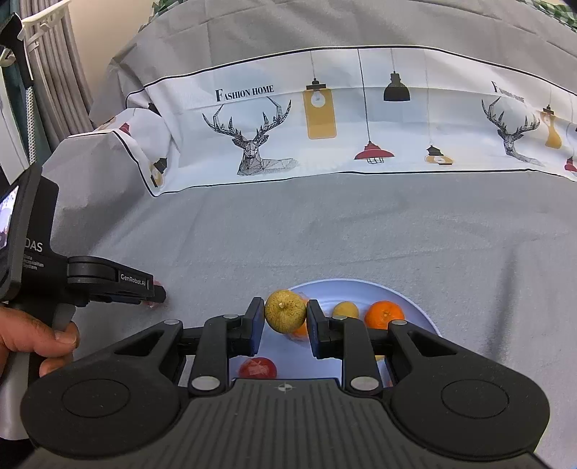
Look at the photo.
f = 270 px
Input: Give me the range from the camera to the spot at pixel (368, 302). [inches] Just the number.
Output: 10.3
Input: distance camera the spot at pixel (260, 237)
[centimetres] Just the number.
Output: 38.0
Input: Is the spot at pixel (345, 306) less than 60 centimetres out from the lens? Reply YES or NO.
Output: YES
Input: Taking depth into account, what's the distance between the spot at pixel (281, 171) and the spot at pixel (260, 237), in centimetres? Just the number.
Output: 18.7
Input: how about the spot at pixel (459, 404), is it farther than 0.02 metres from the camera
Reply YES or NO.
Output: YES
